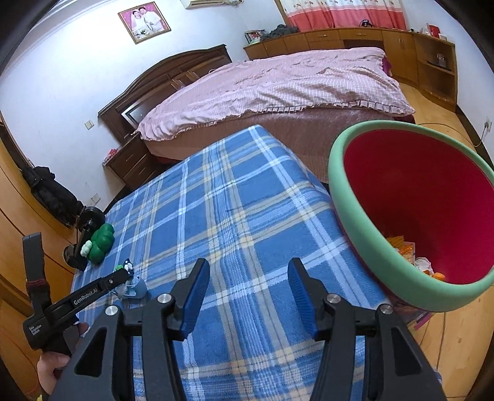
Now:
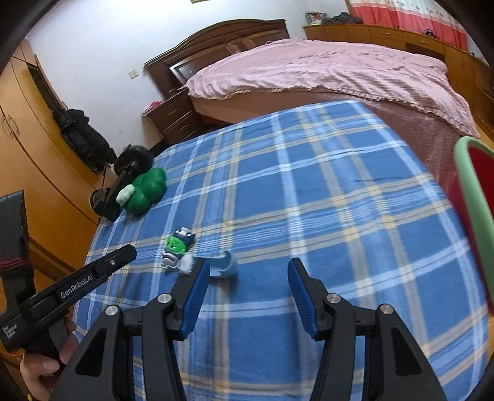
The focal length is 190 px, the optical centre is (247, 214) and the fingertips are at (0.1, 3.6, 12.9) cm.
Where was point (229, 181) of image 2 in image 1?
[149, 229]
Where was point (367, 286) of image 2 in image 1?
[224, 296]
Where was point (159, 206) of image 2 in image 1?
[110, 255]
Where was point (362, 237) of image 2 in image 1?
[222, 259]
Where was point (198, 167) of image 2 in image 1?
[132, 220]
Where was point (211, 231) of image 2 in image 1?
[137, 269]
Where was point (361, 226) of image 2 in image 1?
[223, 249]
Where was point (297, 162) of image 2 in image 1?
[190, 204]
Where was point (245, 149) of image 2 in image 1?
[162, 198]
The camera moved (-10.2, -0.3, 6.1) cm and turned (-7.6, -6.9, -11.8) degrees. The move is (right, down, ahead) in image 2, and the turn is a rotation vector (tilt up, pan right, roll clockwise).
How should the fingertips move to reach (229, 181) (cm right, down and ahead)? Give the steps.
Match in image 1: (149, 229)
Lens distortion: too large to triangulate
Depth ~ 23.5 cm
Right of the camera = (x - centre x) * depth / focal length = (229 - 247) * 23.5 / 190 = -2.2 cm
Down from the camera = (y - centre y) * depth / focal length = (181 - 214) * 23.5 / 190 = -4.1 cm
Offset = (right, down, depth) - fingertips = (-2.2, -4.1, 23.5) - (0.1, 3.6, 12.9) = (-2.3, -7.7, 10.6) cm
Would closing now pinch that exact spot? no
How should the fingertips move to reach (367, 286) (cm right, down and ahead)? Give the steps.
Match in image 1: (224, 296)
Lens distortion: too large to triangulate
Depth ~ 11.1 cm
Right of the camera ~ 8.8 cm
Down from the camera ~ 5.2 cm
Offset = (right, down, depth) - fingertips = (8.8, 5.2, 11.1) - (0.1, 3.6, 12.9) = (8.7, 1.6, -1.8) cm
Would closing now pinch that exact spot? no
